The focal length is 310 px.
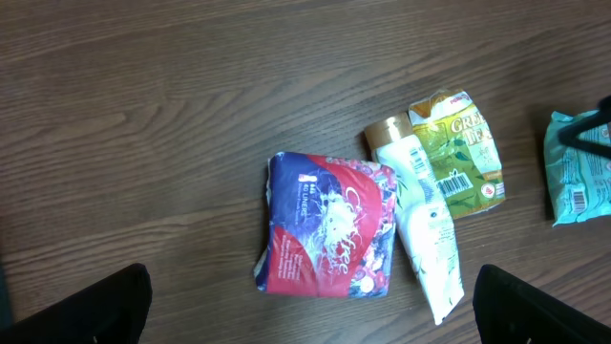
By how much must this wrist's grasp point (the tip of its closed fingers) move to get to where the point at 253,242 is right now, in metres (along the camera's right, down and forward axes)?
(-0.057, 0.041, 0.240)

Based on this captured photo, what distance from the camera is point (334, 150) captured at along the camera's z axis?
1.161 feet

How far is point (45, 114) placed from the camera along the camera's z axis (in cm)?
33.2

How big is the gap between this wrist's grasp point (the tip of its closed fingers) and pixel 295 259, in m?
0.189

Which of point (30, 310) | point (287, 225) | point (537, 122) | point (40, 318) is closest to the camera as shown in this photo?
point (40, 318)

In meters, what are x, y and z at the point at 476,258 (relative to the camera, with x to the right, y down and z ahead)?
(0.196, 0.098, 0.355)

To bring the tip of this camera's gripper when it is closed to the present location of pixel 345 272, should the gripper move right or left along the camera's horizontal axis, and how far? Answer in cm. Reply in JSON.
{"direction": "right", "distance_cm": 3.6}

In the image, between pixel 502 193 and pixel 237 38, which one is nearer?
pixel 502 193

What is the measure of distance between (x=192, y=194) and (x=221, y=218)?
0.040m

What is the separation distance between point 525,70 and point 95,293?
1.571 feet

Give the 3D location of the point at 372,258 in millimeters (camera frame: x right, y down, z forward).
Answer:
(61, 79, 288)

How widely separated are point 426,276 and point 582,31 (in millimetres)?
386

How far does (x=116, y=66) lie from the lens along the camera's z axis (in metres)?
0.344

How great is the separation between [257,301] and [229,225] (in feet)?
0.280

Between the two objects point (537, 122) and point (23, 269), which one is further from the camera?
point (537, 122)

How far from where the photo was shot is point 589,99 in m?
0.389

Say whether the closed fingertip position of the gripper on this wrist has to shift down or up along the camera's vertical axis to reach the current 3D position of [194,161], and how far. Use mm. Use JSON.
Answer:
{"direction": "up", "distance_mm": 46}

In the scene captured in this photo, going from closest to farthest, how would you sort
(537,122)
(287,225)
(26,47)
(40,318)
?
(40,318) < (287,225) < (26,47) < (537,122)

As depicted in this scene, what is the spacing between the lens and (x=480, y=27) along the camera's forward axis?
0.387m

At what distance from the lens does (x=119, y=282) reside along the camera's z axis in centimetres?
7.8

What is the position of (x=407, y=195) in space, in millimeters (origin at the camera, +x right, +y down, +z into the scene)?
(103, 23, 318)

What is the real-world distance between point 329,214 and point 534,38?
0.359 m

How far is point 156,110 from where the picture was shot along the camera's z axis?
34.2cm

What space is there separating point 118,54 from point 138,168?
0.433 feet

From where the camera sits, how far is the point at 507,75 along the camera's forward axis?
38.3 cm

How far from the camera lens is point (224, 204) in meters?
0.337

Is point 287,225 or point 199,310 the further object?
point 199,310
